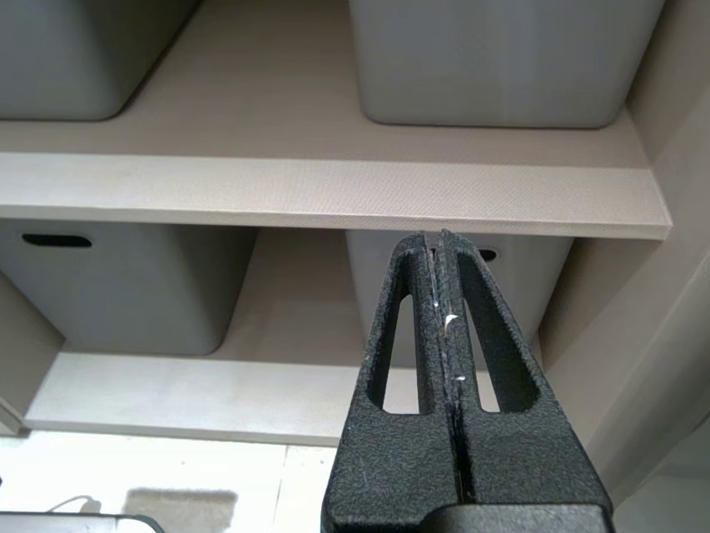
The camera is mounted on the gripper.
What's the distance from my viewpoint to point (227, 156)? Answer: Around 47.1 centimeters
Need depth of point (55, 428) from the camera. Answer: Around 78.6 centimeters
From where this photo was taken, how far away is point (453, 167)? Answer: Around 44.6 centimeters
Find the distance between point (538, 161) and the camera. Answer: Around 44.4 centimeters
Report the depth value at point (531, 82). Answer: Around 42.8 centimeters
